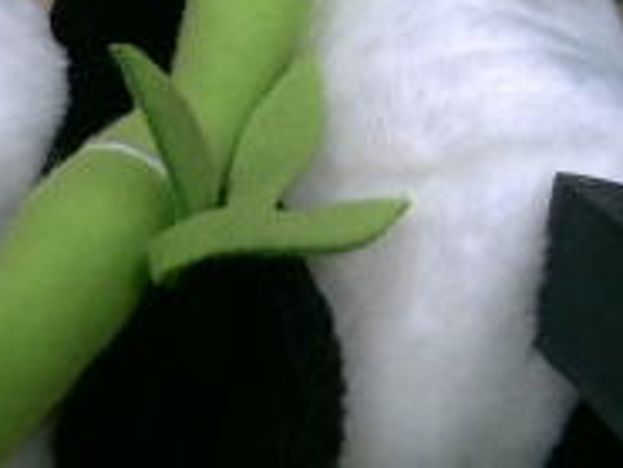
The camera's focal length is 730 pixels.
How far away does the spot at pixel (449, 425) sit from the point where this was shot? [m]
0.104 meters.
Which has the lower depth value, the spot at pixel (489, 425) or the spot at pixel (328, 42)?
The spot at pixel (489, 425).
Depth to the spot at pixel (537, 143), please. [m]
0.098 meters.
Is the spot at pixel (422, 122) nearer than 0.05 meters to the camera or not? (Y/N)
N.
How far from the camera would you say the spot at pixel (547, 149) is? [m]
0.098 meters.
